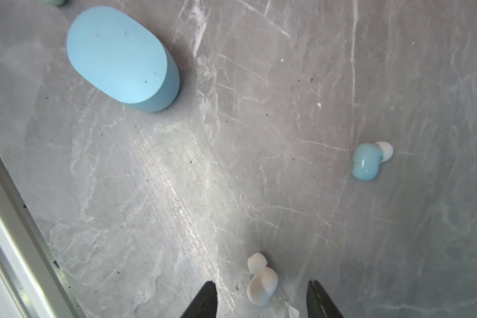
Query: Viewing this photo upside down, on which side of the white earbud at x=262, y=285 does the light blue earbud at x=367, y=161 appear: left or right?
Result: Left.
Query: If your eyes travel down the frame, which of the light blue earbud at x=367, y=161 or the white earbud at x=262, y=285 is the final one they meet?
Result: The white earbud.
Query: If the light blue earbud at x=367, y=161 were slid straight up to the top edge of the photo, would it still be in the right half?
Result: Yes.
